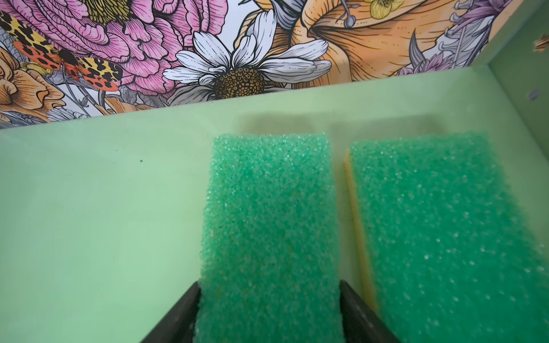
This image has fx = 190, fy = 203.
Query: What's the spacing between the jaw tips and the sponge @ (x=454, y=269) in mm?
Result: 82
